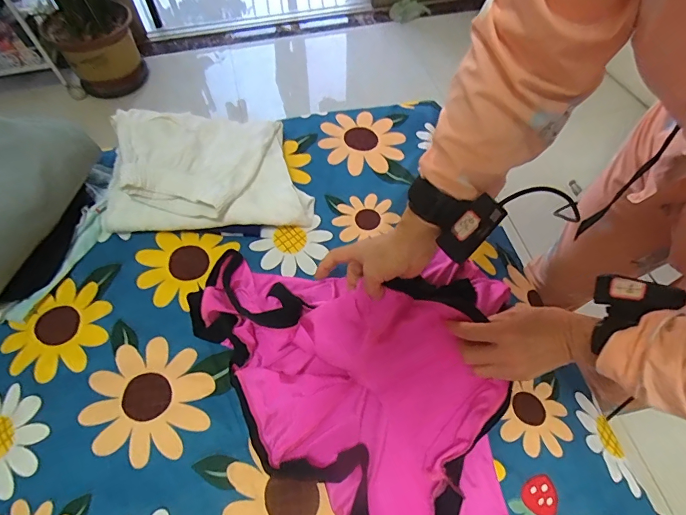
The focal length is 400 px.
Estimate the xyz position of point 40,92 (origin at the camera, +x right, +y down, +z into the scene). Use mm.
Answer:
(-1403, -764, 1869)

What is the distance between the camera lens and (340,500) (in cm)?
46.0

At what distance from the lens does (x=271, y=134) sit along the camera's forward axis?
0.697m

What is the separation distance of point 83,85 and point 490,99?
2.015 meters

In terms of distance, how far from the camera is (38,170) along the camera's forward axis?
546mm

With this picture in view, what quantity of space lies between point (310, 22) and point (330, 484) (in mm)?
2479

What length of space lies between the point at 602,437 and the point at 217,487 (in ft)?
1.688

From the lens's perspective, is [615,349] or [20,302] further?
[20,302]

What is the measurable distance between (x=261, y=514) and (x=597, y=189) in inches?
24.73

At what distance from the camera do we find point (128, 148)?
0.633m

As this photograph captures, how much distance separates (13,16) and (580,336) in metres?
2.200

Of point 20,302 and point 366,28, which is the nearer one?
point 20,302

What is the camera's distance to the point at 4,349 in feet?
1.875

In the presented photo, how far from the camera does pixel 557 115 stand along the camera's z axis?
13.75 inches

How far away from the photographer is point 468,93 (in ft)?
1.162

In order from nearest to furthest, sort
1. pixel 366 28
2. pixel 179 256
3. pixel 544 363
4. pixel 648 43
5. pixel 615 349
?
pixel 648 43 → pixel 615 349 → pixel 544 363 → pixel 179 256 → pixel 366 28

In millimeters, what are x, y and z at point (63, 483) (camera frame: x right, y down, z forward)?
(-336, 272, 484)

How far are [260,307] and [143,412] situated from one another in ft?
0.652

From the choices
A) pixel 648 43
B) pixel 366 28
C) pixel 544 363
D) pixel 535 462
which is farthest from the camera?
pixel 366 28

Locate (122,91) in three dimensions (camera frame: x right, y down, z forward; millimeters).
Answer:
(-984, -741, 1795)

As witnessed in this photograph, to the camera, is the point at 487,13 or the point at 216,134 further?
the point at 216,134

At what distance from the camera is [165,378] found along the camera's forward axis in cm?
54.4

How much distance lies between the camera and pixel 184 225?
2.081 ft
